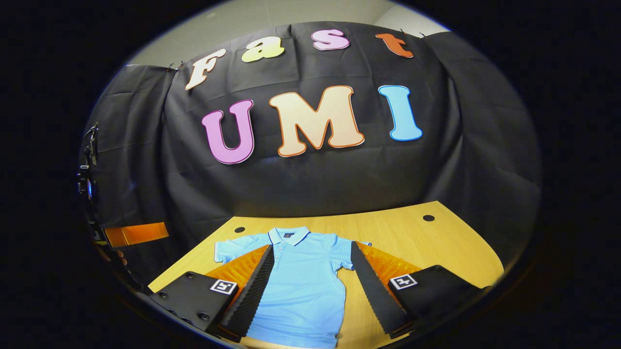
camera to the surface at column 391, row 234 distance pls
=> 434mm
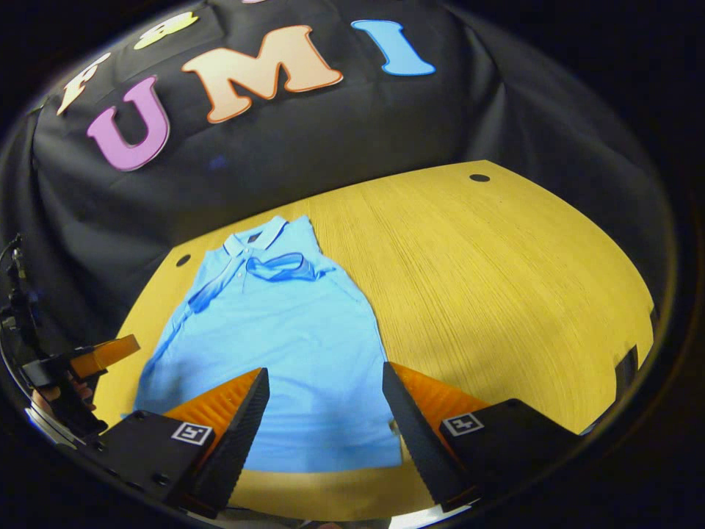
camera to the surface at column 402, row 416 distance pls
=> 96mm
